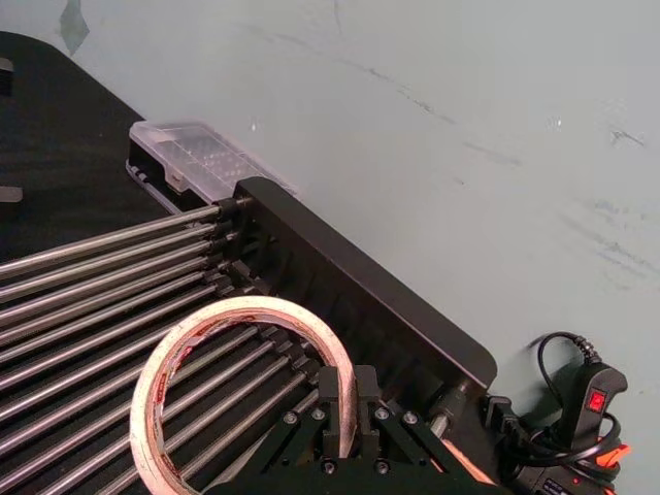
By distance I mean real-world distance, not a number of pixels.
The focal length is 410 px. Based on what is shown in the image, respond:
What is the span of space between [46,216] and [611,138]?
416 millimetres

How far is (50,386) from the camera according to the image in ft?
0.703

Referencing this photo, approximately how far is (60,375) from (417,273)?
267mm

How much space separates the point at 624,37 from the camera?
0.761 ft

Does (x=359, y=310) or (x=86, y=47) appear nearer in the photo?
(x=359, y=310)

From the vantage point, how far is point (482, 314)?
331mm

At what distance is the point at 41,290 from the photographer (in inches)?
8.35

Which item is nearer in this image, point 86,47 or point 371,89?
point 371,89

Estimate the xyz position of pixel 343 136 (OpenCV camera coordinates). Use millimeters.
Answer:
(10, -104, 359)

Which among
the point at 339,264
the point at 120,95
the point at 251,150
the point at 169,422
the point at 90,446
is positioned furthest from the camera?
the point at 120,95

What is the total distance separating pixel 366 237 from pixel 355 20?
0.595 feet

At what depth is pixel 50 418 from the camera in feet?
0.664

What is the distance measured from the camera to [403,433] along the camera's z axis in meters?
0.143

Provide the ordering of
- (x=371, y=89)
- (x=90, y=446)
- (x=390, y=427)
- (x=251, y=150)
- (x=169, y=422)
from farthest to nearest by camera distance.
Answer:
(x=251, y=150) → (x=371, y=89) → (x=169, y=422) → (x=90, y=446) → (x=390, y=427)

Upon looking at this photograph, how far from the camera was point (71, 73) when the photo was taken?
549 mm

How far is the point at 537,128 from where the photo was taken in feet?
0.883

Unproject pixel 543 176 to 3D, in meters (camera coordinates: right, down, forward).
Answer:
(0.144, -0.052, 0.275)

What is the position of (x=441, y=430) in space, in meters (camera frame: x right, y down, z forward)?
(0.055, 0.089, 0.203)

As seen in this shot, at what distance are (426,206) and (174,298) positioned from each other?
8.24 inches

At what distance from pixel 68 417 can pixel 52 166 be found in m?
0.274

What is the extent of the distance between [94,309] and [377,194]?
233 millimetres

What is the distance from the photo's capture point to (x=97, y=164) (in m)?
0.408

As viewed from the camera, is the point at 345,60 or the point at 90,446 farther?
the point at 345,60
